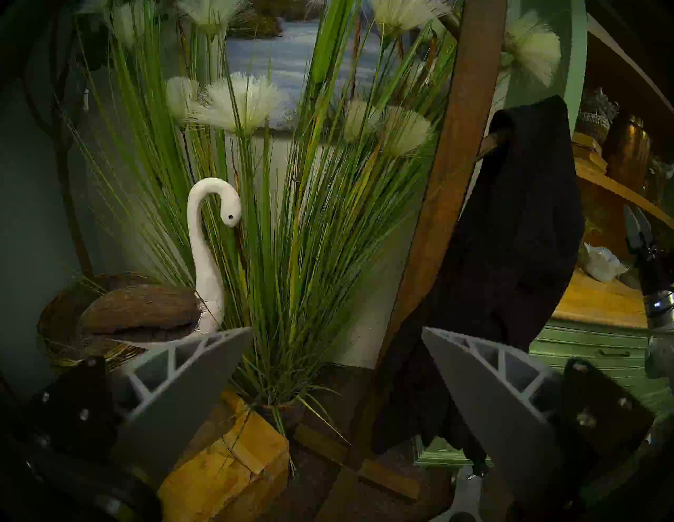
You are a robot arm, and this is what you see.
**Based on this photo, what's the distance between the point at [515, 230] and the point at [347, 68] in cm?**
50.2 centimetres

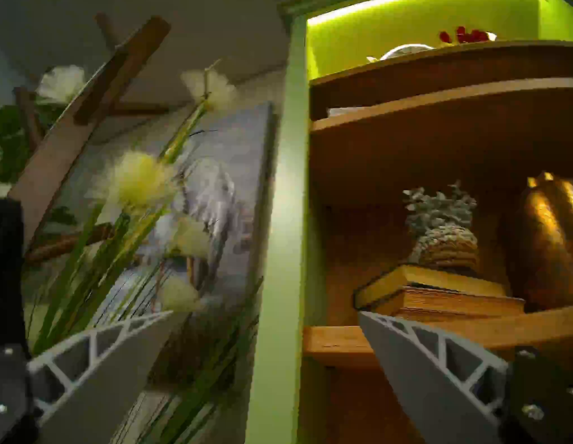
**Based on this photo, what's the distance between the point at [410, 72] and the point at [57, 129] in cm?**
65.8 centimetres

